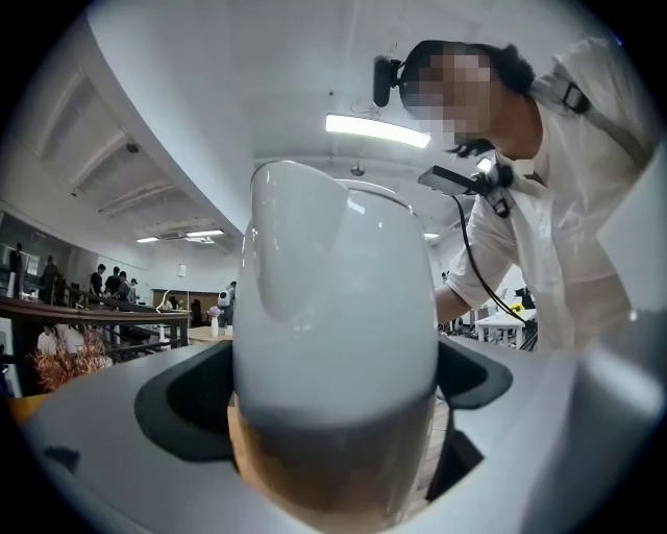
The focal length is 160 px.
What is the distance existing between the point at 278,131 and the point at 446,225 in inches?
209.68

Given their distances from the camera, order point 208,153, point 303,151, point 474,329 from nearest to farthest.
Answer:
point 208,153
point 303,151
point 474,329

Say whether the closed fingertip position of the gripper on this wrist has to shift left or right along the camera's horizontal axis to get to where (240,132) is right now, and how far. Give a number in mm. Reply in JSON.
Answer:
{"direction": "left", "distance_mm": 1404}

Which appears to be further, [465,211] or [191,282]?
[191,282]

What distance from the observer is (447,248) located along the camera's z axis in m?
4.989

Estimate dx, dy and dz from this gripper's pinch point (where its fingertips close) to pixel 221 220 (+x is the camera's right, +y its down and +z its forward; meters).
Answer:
(-1.512, -0.639, 1.643)

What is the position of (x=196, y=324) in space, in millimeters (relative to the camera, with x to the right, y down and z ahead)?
(-4328, 1846, 3749)

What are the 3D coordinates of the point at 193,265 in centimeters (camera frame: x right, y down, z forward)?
(-492.3, 0.5, 432.3)

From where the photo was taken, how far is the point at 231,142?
1.570 meters

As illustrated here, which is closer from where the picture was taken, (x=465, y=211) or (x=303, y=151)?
(x=303, y=151)

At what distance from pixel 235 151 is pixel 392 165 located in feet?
8.481

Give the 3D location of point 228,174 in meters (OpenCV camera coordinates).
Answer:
(-1.448, -1.220, 1.703)

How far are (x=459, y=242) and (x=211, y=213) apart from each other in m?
6.233

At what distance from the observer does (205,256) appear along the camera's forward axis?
4482mm

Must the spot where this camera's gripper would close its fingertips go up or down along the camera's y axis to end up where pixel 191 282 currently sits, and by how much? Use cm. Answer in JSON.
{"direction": "down", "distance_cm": 52.4}

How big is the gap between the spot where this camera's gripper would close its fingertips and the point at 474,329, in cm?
536.4

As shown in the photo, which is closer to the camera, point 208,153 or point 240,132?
point 208,153

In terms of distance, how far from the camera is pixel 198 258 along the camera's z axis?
4.400 meters

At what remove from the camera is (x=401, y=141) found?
148.2 cm

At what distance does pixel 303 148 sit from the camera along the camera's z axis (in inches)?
91.07

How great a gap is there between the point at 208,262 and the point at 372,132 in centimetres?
579.9

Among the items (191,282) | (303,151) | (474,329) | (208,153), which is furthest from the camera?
(191,282)

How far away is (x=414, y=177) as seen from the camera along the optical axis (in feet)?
8.852

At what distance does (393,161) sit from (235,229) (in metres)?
2.964

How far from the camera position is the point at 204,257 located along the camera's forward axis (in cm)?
447.0

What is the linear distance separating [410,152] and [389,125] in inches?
54.31

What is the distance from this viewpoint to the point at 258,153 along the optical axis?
7.444 feet
